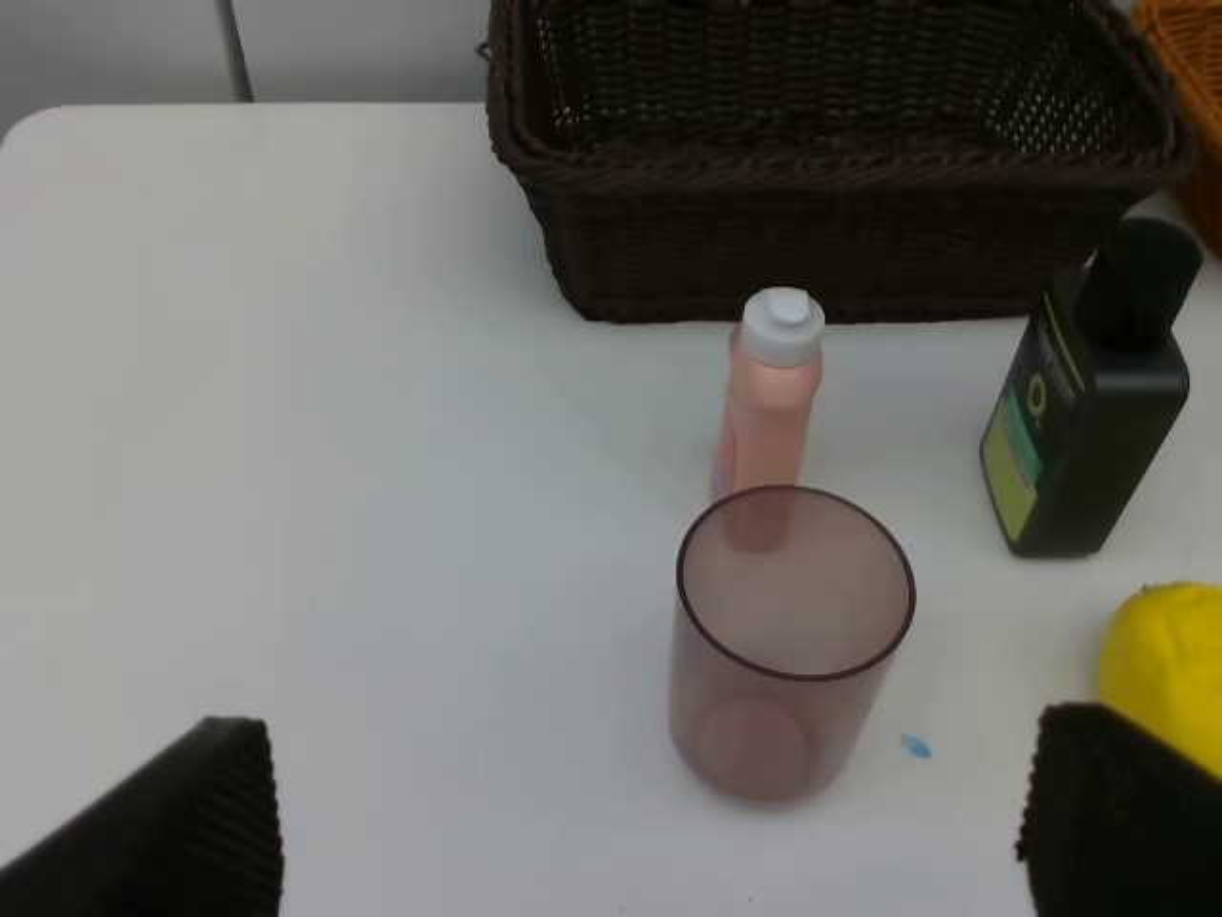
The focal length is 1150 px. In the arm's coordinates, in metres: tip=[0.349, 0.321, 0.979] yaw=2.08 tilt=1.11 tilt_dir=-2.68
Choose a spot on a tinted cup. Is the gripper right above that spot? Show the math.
Tinted cup: at (793, 640)
Going straight down, the gripper lands: below the picture
Offset right in the picture ≈ 0.072 m
Offset up in the picture ≈ 0.141 m
Picture right, in the arm's axes = (cos(yaw), sin(yaw)) = (cos(2.08), sin(2.08)) = (-0.487, 0.873)
Picture up, in the arm's axes = (-sin(yaw), cos(yaw)) = (-0.873, -0.487)
Move = offset right × picture right + offset up × picture up = 0.072 × (-0.487, 0.873) + 0.141 × (-0.873, -0.487) = (-0.158, -0.006) m
New position = tip + move = (0.349, 0.321) + (-0.158, -0.006) = (0.191, 0.315) m
Distance to move = √((-0.158)² + (-0.006)²) = 0.158 m
Lined up (within 0.02 m)? 0.158 ≥ 0.02, so no
